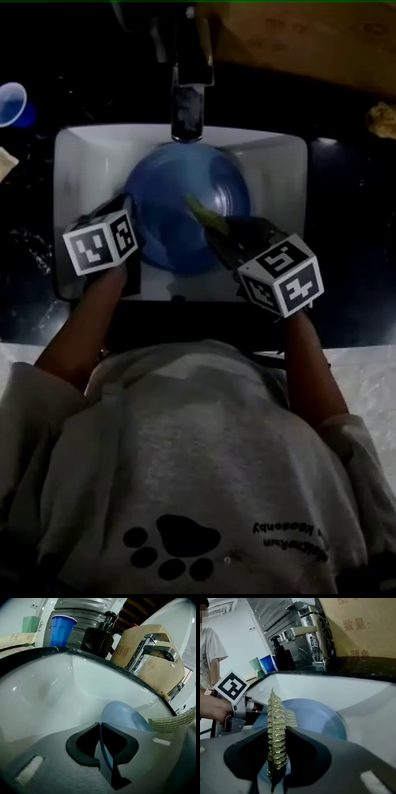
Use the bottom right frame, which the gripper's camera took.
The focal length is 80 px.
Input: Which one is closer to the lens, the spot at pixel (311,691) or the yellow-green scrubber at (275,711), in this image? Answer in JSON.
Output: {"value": "yellow-green scrubber at (275,711)"}
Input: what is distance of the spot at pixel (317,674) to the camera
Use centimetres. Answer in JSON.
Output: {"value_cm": 21.6}
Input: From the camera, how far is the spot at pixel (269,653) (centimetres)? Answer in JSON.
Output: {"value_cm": 208.6}
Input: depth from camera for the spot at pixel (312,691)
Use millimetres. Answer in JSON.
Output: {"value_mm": 273}
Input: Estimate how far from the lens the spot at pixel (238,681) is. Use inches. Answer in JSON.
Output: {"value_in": 6.2}
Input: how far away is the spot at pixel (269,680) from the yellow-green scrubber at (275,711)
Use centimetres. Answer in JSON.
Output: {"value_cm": 29.7}
